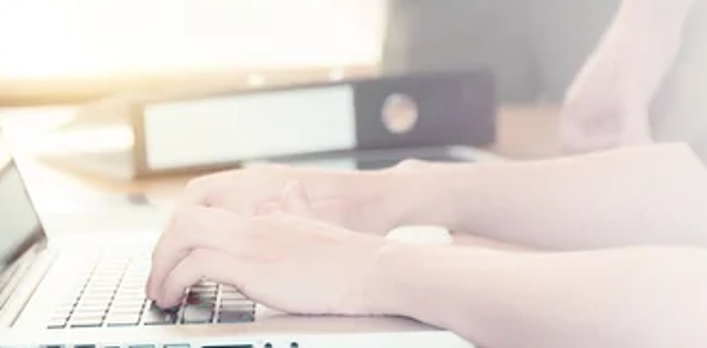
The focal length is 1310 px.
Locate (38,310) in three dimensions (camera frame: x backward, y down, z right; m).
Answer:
(-0.79, 0.08, -0.19)

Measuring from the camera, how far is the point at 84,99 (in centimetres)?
271

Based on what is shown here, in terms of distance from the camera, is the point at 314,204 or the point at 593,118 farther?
the point at 593,118

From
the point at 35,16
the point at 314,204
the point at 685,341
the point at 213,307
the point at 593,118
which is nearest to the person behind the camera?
the point at 685,341

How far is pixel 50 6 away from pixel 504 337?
246 centimetres

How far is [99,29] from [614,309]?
249cm

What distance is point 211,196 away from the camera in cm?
100

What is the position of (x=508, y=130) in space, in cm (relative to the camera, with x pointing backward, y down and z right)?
(-169, -6, 20)

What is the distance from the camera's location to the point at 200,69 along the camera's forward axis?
118 inches

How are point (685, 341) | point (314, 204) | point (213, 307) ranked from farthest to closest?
1. point (314, 204)
2. point (213, 307)
3. point (685, 341)

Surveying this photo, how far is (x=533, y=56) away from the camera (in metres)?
2.38

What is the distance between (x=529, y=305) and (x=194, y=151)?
749mm

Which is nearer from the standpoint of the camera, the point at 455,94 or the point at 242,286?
the point at 242,286

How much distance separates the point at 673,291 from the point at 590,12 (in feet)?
5.38

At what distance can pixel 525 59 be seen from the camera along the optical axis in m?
2.39

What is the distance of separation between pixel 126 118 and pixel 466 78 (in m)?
0.43

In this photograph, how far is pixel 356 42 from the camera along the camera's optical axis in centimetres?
314

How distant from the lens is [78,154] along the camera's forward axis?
5.02 feet

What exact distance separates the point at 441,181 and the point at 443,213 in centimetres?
3

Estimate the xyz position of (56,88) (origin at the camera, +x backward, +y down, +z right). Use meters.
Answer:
(-2.67, -0.18, -0.61)

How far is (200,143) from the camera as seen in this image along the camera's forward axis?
4.63ft

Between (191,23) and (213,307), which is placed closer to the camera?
(213,307)

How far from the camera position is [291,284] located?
0.78 metres
